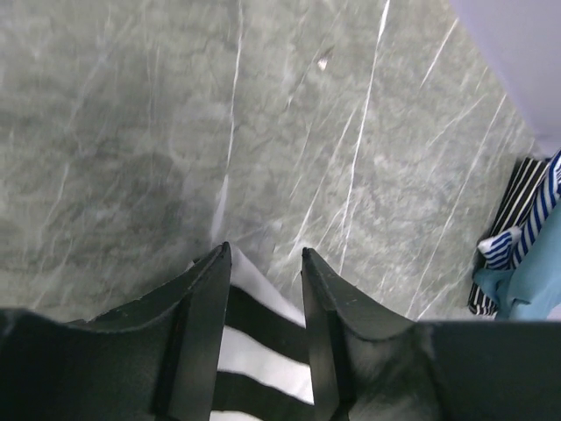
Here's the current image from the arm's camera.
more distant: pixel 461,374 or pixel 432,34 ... pixel 432,34
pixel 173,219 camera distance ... 6.0 in
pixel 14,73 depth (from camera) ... 4.1 in
